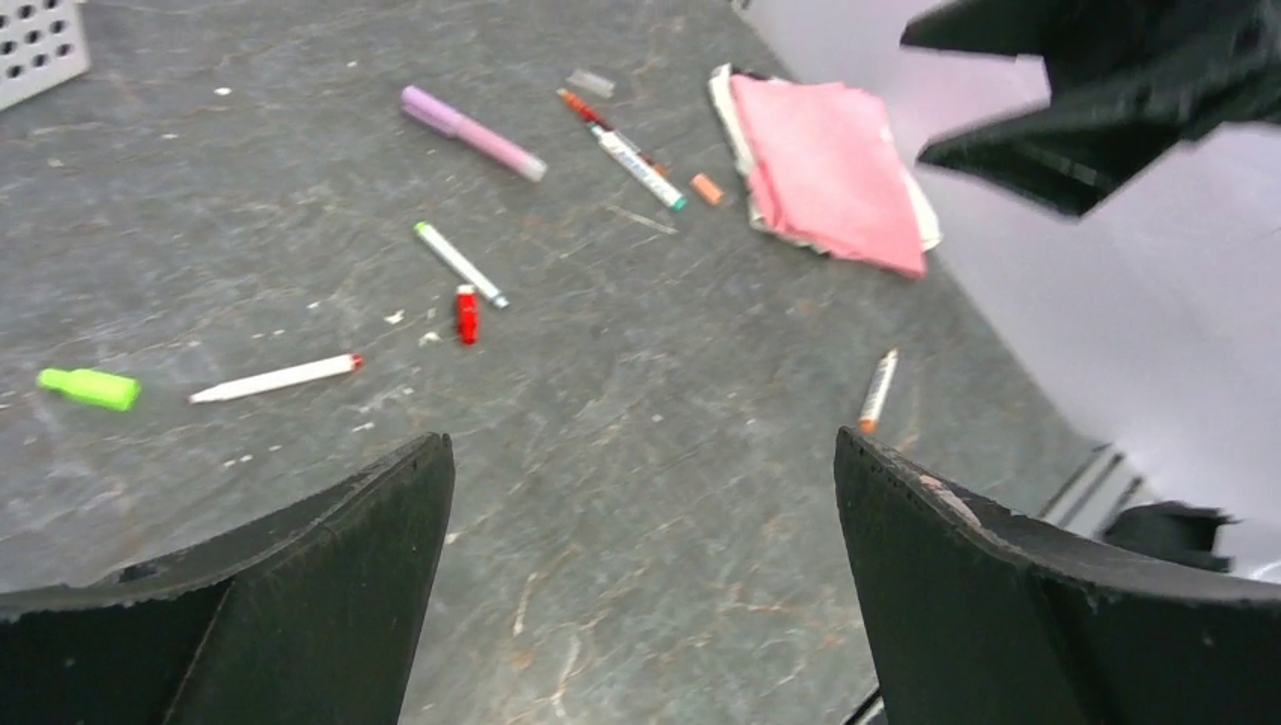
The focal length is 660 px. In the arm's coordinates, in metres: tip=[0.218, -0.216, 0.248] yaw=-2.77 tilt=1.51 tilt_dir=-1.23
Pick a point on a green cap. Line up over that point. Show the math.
Green cap: pixel (89, 388)
Going straight down, the gripper lands at: (443, 653)
Gap right in the image ≈ -0.185 m
Gap up in the image ≈ 0.098 m
Image right, in the arm's axes = (cos(yaw), sin(yaw)) = (cos(-2.77), sin(-2.77)) = (-0.932, -0.363)
Image up, in the arm's axes = (-sin(yaw), cos(yaw)) = (0.363, -0.932)
Move = gap right × image right + gap up × image up = -0.185 × (-0.932, -0.363) + 0.098 × (0.363, -0.932) = (0.208, -0.024) m
New position = tip + move = (0.218, -0.216) + (0.208, -0.024) = (0.426, -0.240) m
Distance to move = √(0.208² + (-0.024)²) = 0.209 m
Lined up before the move (within 0.02 m)? 0.209 ≥ 0.02, so no
